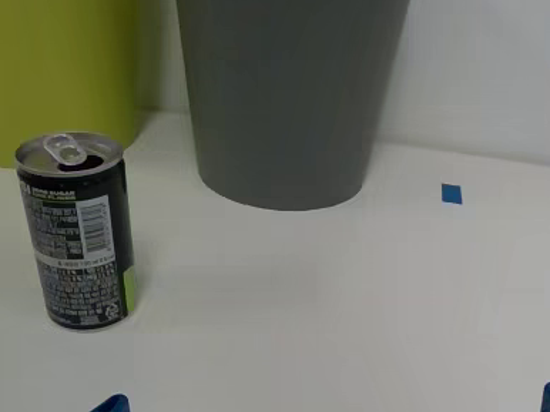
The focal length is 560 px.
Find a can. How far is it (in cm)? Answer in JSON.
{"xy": [77, 230], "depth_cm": 28.5}
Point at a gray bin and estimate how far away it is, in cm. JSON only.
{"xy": [291, 43], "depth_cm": 38.5}
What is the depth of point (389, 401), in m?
0.307
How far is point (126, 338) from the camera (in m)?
0.323
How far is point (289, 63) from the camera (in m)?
0.394
